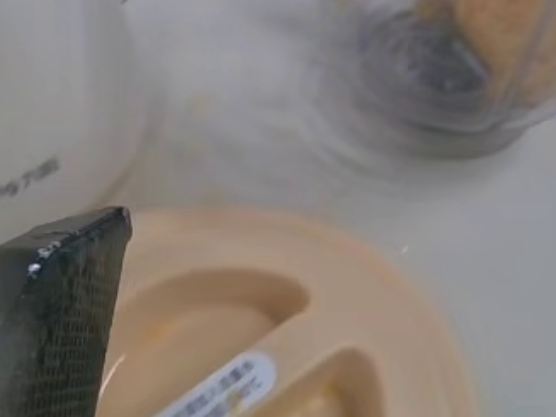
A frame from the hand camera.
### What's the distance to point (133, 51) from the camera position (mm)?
~224 mm

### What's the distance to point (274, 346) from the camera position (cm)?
~17.3 cm

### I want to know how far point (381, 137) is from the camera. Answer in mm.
~255 mm

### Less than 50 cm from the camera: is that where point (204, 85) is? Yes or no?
yes

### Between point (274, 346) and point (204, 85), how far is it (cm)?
~13.4 cm

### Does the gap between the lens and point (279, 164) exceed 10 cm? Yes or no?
yes

